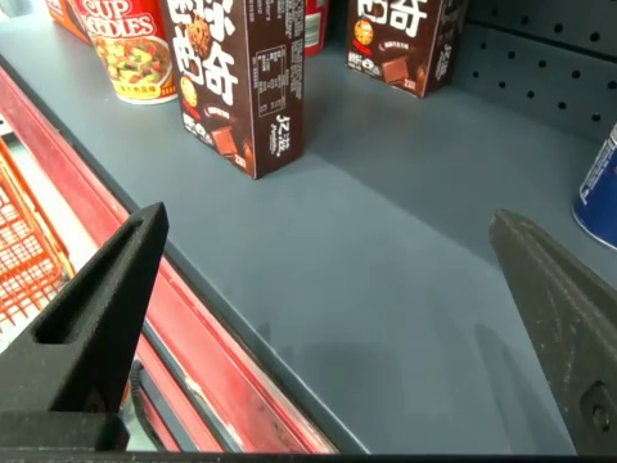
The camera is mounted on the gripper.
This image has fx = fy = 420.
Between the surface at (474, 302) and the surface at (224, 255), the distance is 135 mm.
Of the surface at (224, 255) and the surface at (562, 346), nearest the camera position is the surface at (562, 346).
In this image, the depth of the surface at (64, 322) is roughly 83 mm.
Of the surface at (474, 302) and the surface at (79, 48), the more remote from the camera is the surface at (79, 48).
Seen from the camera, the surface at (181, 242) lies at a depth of 242 mm.
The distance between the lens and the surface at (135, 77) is 333 mm.
